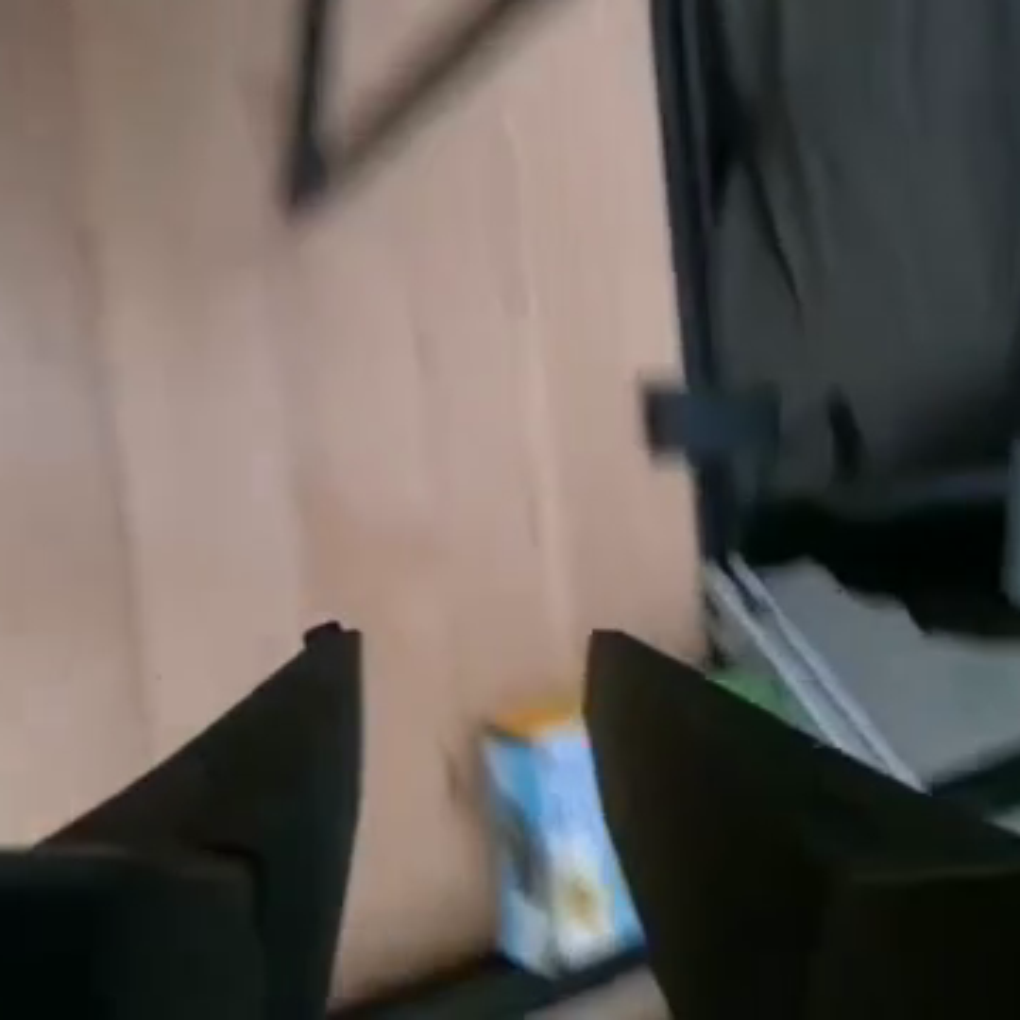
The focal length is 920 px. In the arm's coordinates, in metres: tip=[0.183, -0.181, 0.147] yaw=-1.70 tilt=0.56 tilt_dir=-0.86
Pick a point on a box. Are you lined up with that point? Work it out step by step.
Box: pixel (568, 925)
Where the gripper would land: (210, 615)
Error right in the image: about 0.113 m
Error up in the image: about -0.100 m
Image right, in the arm's axes = (cos(yaw), sin(yaw)) = (cos(-1.70), sin(-1.70)) = (-0.129, -0.992)
Image up, in the arm's axes = (-sin(yaw), cos(yaw)) = (0.992, -0.129)
Move = error right * image right + error up * image up = 0.113 * (-0.129, -0.992) + (-0.100) * (0.992, -0.129) = (-0.114, -0.099) m
Goal = tip + move = (0.183, -0.181) + (-0.114, -0.099) = (0.069, -0.280) m
Distance to move = sqrt((-0.114)^2 + (-0.099)^2) = 0.151 m
Lined up (within 0.02 m)? 0.151 >= 0.02, so no
